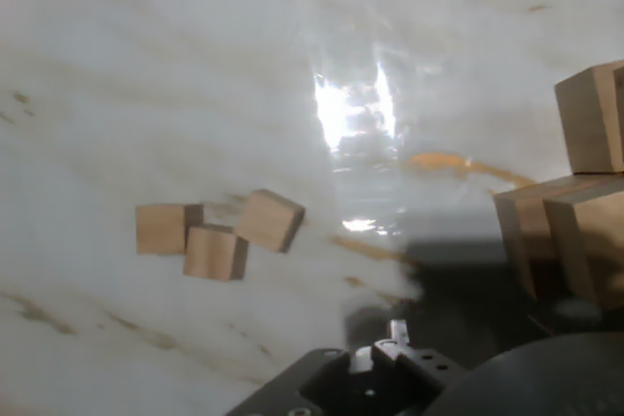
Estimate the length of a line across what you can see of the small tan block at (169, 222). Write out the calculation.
Physical size ≈ 3.0 cm
Opposite edges: (169, 205), (169, 253)
Size in pixels = 253 − 205 = 48 px
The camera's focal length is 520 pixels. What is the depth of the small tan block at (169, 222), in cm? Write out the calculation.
Distance from the camera = focal length × physical size / size in pixels = 520 × 3.0 / 48 = 32.5 cm
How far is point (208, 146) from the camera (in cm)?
34.4
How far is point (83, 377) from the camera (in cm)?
35.7
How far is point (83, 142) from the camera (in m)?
0.346
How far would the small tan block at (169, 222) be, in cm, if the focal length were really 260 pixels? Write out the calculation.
Distance from the camera = focal length × physical size / size in pixels = 260 × 3.0 / 48 = 16.2 cm
